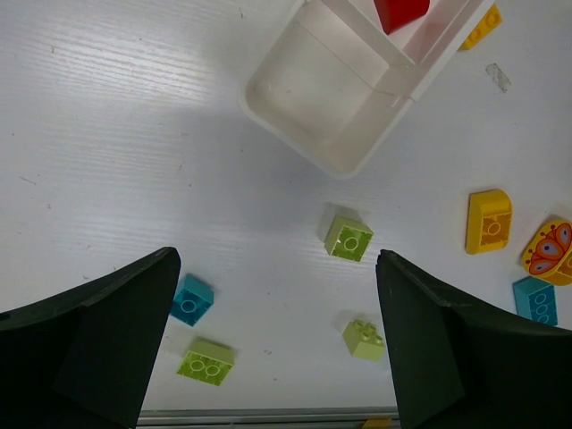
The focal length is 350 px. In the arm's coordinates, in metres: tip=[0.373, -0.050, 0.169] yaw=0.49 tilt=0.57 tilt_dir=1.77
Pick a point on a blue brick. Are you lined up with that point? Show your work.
Blue brick: at (534, 295)
Spot straight below the gripper: (246, 175)
Error right in the image: about 0.302 m
Error up in the image: about -0.135 m
Image right, in the arm's axes = (cos(yaw), sin(yaw)) = (cos(0.49), sin(0.49)) = (0.882, 0.471)
Image up, in the arm's axes = (-sin(yaw), cos(yaw)) = (-0.471, 0.882)
Move = error right * image right + error up * image up = 0.302 * (0.882, 0.471) + (-0.135) * (-0.471, 0.882) = (0.330, 0.023) m
New position = tip + move = (0.373, -0.050) + (0.330, 0.023) = (0.703, -0.027) m
Distance to move = sqrt(0.330^2 + 0.023^2) = 0.331 m
Lined up (within 0.02 m)? 0.331 >= 0.02, so no
